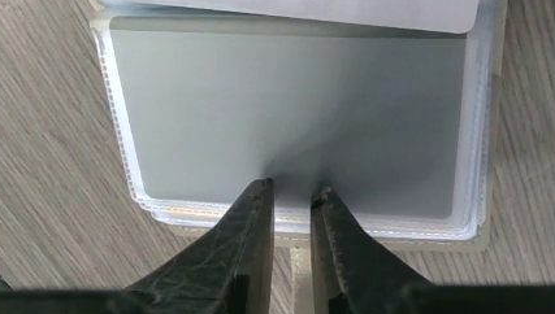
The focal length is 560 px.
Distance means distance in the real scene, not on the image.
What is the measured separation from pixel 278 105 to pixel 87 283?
5.19 inches

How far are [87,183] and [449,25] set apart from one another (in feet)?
0.437

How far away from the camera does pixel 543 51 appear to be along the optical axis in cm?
13.3

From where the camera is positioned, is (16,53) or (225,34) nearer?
(225,34)

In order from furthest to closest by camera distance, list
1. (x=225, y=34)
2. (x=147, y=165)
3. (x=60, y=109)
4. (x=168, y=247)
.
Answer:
1. (x=168, y=247)
2. (x=60, y=109)
3. (x=147, y=165)
4. (x=225, y=34)

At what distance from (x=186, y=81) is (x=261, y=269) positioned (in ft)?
0.164

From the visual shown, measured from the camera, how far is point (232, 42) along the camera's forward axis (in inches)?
5.15

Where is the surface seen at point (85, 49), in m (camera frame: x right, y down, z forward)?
(-0.056, -0.031, 0.165)

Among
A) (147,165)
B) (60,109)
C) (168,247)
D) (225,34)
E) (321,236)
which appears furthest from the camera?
(168,247)

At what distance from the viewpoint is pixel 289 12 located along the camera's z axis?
12.2 centimetres

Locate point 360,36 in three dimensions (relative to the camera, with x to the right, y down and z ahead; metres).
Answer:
(0.019, -0.027, 0.123)

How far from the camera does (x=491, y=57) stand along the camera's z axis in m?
0.134

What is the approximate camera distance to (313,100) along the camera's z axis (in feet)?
0.440

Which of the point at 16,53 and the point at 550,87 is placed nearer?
the point at 550,87

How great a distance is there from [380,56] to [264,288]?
0.058 meters

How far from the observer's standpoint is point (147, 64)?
0.139 m

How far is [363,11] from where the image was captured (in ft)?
0.385

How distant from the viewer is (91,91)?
17.3 centimetres

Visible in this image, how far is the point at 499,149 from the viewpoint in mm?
151

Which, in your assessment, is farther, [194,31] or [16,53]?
[16,53]

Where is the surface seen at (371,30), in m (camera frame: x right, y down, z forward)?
(0.021, -0.028, 0.122)

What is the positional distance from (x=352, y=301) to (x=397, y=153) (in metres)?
0.069

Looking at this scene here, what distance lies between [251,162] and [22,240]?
12.1 cm
